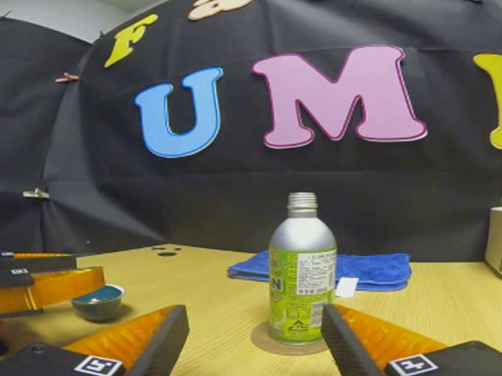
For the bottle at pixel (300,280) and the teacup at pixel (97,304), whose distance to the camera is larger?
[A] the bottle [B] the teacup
[B]
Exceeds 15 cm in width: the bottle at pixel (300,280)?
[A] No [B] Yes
[A]
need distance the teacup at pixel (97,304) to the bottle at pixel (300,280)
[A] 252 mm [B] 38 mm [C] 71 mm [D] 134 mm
[A]
